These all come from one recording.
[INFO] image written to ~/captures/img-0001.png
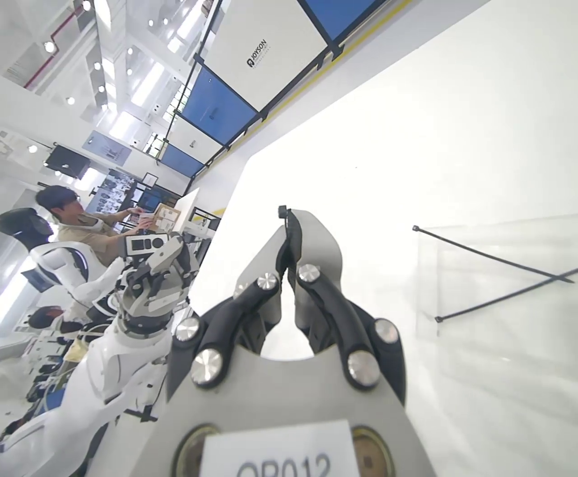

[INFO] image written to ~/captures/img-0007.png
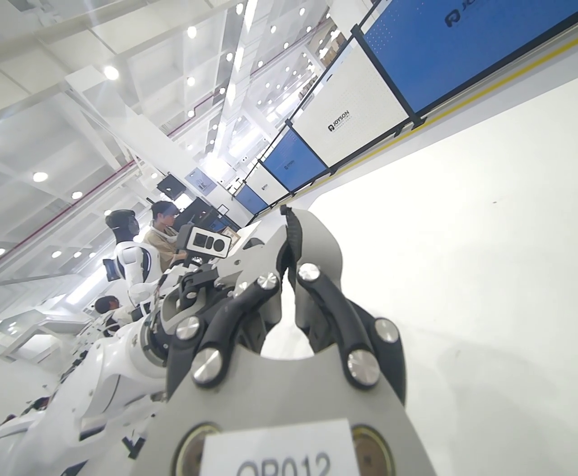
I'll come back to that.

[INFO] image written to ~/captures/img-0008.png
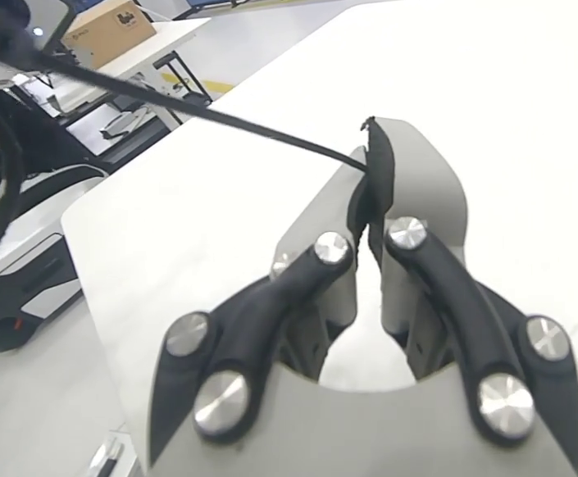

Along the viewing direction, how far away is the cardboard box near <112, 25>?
approximately 1.5 m

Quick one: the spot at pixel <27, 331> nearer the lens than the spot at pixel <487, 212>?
no

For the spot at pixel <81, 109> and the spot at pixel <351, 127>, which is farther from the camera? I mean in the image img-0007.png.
the spot at pixel <81, 109>

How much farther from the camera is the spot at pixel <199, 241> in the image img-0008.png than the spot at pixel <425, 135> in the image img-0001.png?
0.1 m

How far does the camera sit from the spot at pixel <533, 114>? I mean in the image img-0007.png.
approximately 0.3 m

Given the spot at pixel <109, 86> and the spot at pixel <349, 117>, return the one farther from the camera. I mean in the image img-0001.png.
the spot at pixel <109, 86>

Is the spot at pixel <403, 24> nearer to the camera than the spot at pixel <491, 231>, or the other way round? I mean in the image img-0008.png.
the spot at pixel <491, 231>

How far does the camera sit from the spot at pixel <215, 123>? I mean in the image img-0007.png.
approximately 7.6 m

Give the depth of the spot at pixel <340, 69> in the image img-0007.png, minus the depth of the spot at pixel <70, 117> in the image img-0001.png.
-1.6 m

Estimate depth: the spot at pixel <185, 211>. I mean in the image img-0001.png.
approximately 1.6 m

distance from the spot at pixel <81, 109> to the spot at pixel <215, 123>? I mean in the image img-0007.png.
approximately 3.8 m

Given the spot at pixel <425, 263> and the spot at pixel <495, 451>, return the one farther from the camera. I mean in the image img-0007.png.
the spot at pixel <425, 263>

